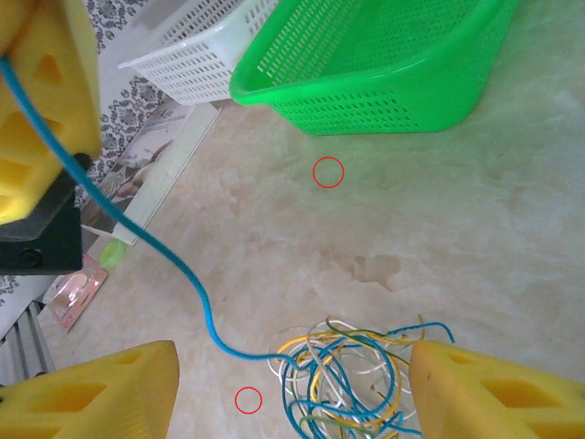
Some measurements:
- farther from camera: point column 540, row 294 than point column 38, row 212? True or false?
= True
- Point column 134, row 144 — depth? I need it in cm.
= 64.7
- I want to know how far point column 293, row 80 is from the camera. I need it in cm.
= 42.3
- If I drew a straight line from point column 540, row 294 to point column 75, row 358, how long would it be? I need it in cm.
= 49.9
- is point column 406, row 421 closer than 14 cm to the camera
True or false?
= False
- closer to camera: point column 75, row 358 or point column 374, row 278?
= point column 374, row 278
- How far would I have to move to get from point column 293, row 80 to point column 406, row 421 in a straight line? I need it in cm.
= 36.3
